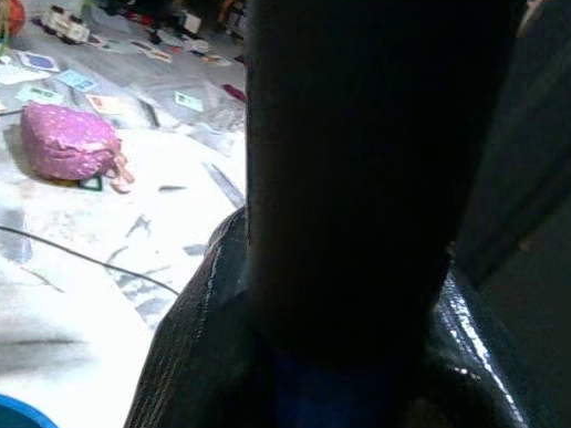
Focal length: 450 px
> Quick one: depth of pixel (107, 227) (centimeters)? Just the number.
120.0
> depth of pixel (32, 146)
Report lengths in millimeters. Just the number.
1194
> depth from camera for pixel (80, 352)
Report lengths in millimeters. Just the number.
905
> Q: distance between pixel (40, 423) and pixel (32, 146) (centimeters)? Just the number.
87.3
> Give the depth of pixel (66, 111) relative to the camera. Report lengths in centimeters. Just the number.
129.6
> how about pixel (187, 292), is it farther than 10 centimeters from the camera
Nope
